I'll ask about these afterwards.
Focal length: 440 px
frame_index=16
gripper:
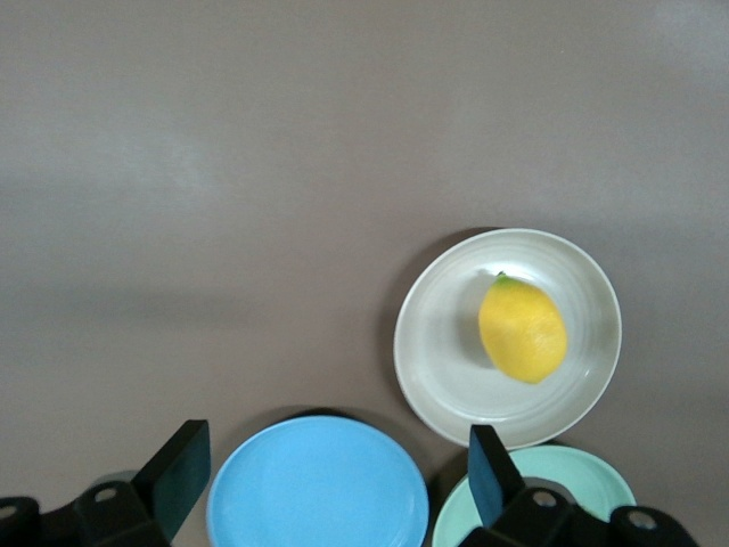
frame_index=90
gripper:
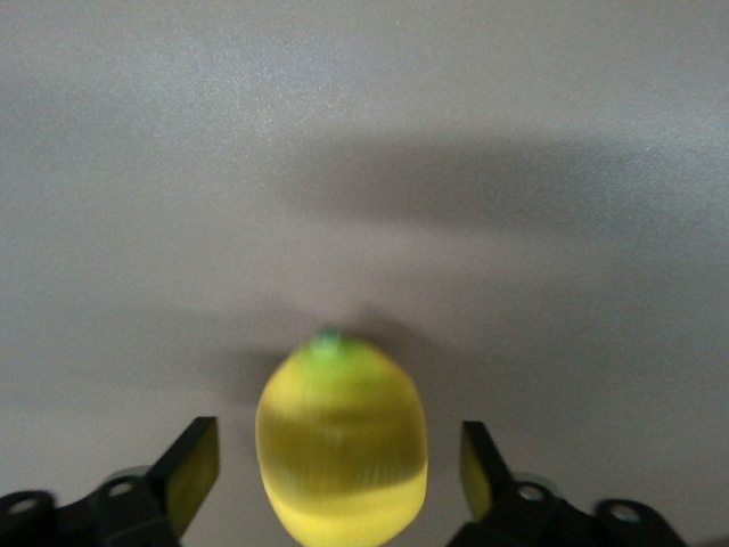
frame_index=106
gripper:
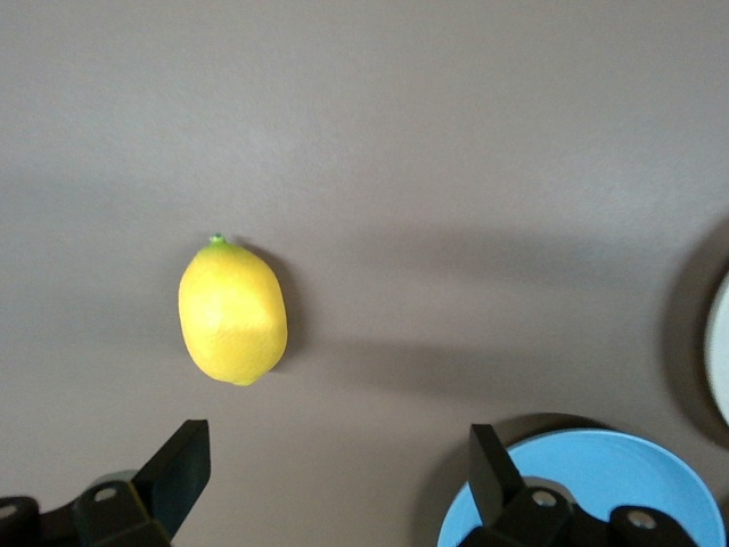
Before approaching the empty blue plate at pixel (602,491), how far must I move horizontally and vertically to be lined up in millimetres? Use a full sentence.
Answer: Lining up the fingers on the empty blue plate at pixel (602,491) means moving them 177mm right and 101mm down.
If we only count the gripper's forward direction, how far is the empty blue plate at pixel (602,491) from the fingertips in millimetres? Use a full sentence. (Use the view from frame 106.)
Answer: For the fingertips to be even with the empty blue plate at pixel (602,491), the arm must advance 138mm.
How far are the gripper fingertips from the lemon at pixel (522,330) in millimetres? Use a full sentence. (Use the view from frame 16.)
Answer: From the end effector fingertips to the lemon at pixel (522,330) it is 214mm.
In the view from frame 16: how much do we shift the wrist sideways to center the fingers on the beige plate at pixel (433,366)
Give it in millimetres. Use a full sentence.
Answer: The off-center distance of the beige plate at pixel (433,366) from the gripper centerline is 68mm right.
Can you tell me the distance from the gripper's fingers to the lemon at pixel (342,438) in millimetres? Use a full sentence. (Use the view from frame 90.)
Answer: The distance from the fingertips to the lemon at pixel (342,438) is 36mm.
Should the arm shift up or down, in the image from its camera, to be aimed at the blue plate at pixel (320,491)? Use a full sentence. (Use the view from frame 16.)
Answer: From the wrist cam's viewpoint, getting the tool on the blue plate at pixel (320,491) means going down.
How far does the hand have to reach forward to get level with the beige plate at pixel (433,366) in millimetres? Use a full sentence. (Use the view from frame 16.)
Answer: The forward offset of the beige plate at pixel (433,366) from the gripper's fingertips along the gripper's pointing direction is 227mm.
